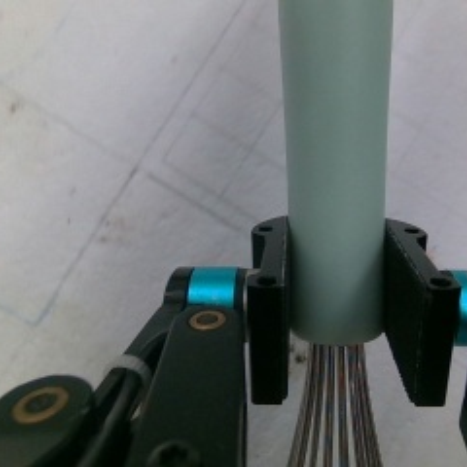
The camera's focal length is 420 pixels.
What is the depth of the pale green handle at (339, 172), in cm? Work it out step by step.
True span: about 2.0 cm
Endpoints: (288, 172), (384, 172)
Span in pixels = 384 - 288 = 96 px
Distance from the camera = focal length * true span / span in pixels = 420 * 2.0 / 96 = 8.8 cm
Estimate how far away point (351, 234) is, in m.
0.090
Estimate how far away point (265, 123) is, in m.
0.146
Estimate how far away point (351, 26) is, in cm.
8.0
